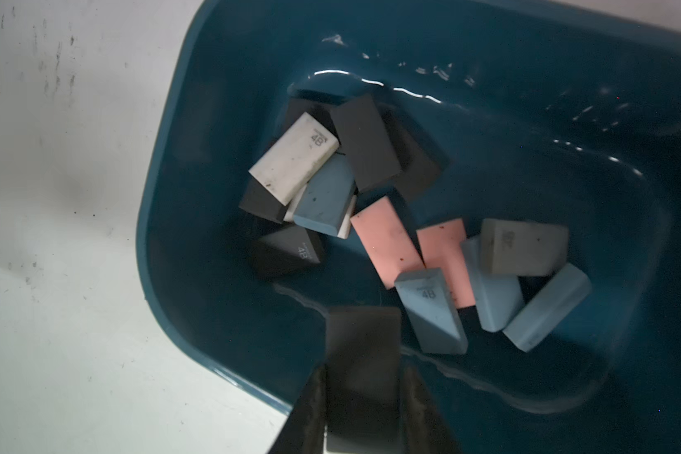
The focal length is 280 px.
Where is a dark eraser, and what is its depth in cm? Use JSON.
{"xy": [364, 138], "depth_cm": 14.8}
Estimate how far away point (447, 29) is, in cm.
11.2
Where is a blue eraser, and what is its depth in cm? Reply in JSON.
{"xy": [496, 288], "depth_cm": 14.0}
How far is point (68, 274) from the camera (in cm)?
22.0
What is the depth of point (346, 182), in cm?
15.3
